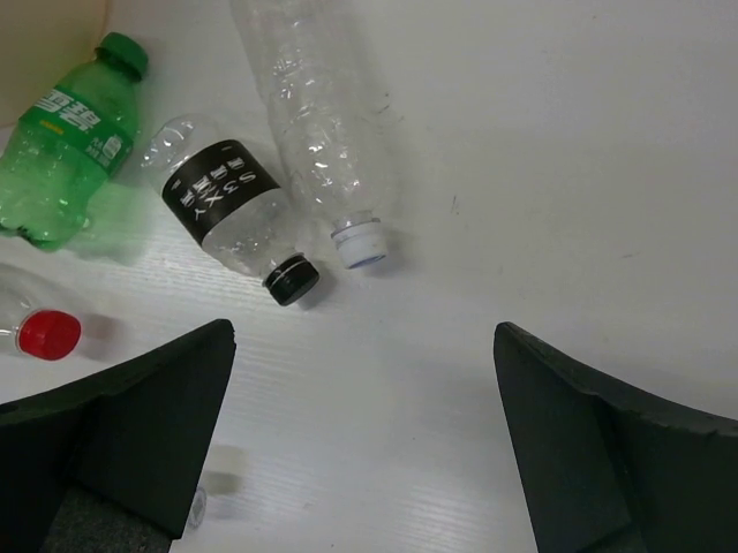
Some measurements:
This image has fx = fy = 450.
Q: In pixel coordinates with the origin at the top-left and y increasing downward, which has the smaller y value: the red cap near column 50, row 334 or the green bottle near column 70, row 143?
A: The green bottle
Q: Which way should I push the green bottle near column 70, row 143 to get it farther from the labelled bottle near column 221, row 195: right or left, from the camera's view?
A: Left
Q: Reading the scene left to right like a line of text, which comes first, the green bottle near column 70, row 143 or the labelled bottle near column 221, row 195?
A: The green bottle
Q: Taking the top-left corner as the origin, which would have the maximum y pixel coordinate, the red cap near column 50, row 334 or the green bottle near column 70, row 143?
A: The red cap
